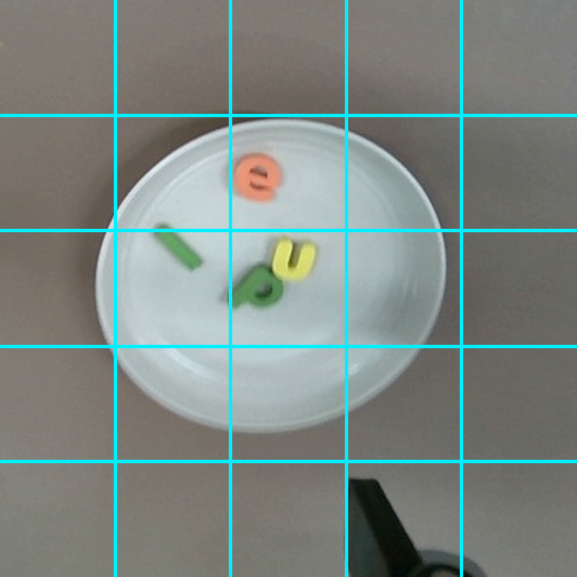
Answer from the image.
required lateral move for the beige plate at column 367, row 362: Right
